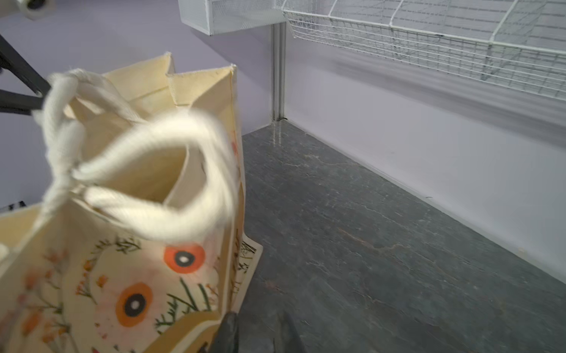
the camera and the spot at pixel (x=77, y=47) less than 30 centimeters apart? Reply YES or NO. NO
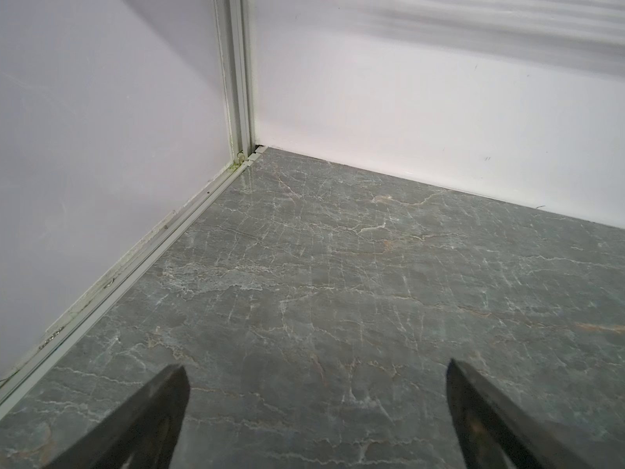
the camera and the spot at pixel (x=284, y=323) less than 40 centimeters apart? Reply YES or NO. YES
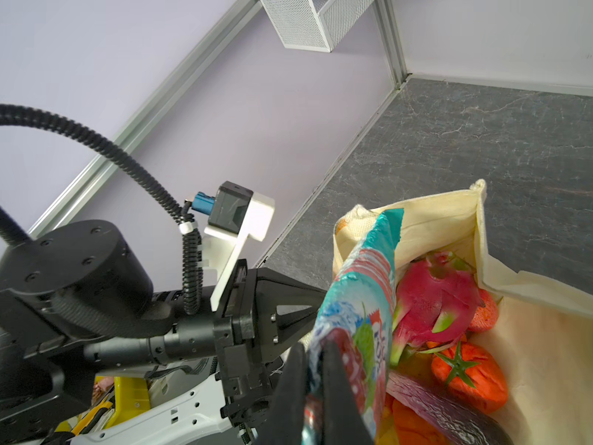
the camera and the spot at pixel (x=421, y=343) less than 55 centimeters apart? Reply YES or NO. YES
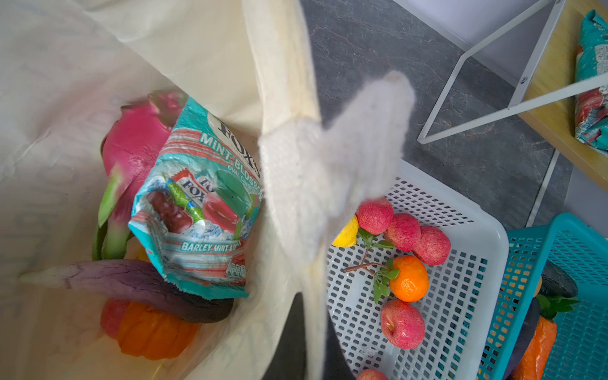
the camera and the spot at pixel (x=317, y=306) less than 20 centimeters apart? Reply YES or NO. YES
